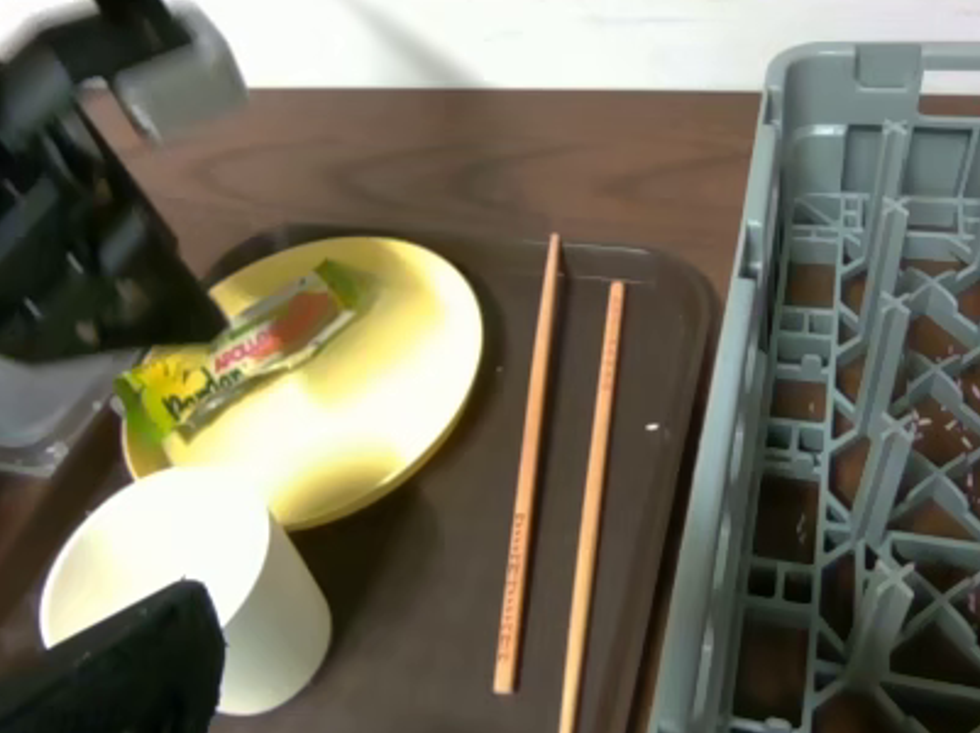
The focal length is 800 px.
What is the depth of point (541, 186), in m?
0.500
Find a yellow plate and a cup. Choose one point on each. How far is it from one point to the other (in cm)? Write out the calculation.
Yellow plate: pixel (333, 433), depth ~ 39.2 cm
Cup: pixel (186, 524), depth ~ 28.6 cm
Gap in the image plane ~ 3.0 cm
Depth gap = 39.2 - 28.6 = 10.6 cm
Straight-line distance = sqrt(gap in the image plane**2 + depth gap**2) = sqrt(3.0**2 + 10.6**2) = 11.0 cm
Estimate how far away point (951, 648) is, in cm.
28.3
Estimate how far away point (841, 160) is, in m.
0.416
